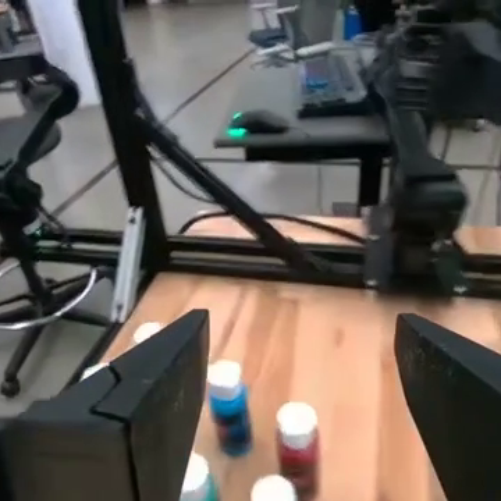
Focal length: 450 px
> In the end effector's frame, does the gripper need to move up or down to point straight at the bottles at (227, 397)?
down
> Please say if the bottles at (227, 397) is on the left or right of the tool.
left
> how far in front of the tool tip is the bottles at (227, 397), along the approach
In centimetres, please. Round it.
22
